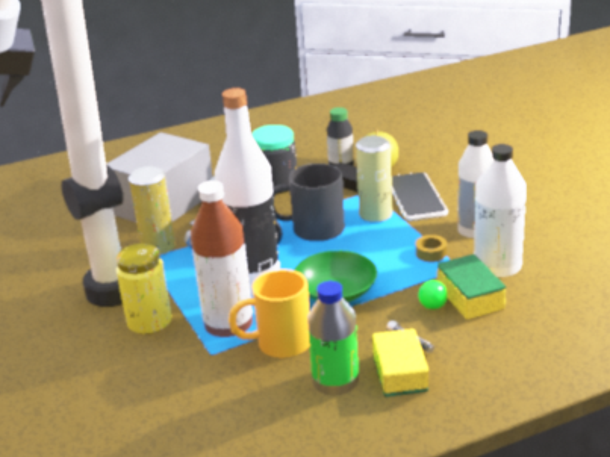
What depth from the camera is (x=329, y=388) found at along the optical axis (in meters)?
1.20

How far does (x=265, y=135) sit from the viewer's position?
163.7 cm

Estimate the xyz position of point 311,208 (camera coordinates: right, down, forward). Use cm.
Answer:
(0.9, -3.1, 149.1)

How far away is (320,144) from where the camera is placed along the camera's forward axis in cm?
182.1

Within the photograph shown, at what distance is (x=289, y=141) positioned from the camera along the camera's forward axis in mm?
1630

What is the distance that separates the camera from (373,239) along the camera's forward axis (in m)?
1.51

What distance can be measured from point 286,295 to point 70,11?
1.499 ft

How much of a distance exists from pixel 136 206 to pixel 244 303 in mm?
309

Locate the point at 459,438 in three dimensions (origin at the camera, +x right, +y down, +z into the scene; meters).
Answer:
(0.180, 0.245, 1.129)

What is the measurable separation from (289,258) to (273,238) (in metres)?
0.12

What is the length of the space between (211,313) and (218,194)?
0.575 feet

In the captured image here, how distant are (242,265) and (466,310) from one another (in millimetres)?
310

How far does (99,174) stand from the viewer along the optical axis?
1315 millimetres

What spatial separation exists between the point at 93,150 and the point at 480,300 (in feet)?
1.83

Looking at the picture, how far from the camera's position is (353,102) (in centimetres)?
197.9

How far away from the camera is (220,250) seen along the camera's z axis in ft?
4.11

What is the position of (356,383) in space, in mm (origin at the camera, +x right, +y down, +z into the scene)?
(65, 195, 1220)

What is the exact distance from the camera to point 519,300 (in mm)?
1354
